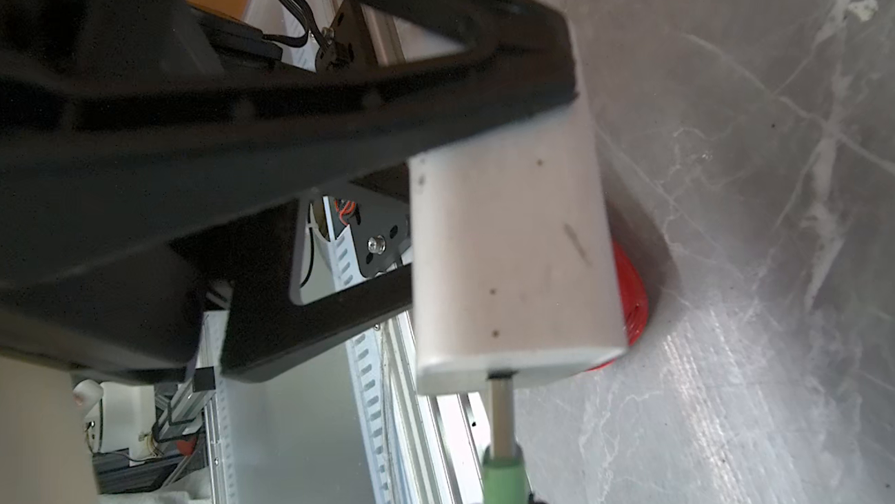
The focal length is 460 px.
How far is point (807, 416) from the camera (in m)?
0.148
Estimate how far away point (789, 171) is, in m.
0.152
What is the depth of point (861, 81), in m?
0.140
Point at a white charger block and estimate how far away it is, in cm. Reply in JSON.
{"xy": [516, 293], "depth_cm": 6.6}
